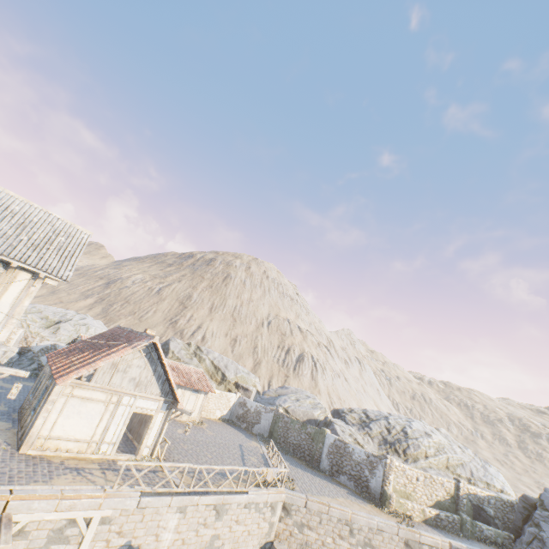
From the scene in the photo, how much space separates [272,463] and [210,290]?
61565mm

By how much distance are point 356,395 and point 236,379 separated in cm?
4217

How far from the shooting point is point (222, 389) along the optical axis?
34.5 metres

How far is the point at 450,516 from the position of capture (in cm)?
1977

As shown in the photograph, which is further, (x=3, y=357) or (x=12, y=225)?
(x=3, y=357)

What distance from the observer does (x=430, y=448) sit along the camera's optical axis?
28281 millimetres

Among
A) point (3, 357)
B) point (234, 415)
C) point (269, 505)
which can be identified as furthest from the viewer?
point (234, 415)

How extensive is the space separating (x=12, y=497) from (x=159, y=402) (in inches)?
270

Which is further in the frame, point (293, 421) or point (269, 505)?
point (293, 421)

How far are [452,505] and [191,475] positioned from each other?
20.1m

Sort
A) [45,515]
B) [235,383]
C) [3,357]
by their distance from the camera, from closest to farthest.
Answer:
[45,515], [3,357], [235,383]

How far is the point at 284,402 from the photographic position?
106ft

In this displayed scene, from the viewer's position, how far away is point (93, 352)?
15.1 m

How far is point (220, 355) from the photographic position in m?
39.5

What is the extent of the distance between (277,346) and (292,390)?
28.5 metres

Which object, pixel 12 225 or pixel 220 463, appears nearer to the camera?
pixel 12 225

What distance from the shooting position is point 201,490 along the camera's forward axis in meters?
13.0

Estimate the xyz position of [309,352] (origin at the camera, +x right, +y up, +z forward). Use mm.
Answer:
(8606, -19231, 68000)

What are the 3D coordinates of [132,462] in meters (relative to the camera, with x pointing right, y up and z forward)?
(-5.77, -7.65, 11.16)

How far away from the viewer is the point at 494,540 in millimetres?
19734

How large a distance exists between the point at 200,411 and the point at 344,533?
15.4 m

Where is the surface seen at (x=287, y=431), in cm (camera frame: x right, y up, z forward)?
(135, -1595, 2797)

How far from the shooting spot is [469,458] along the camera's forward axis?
29672mm
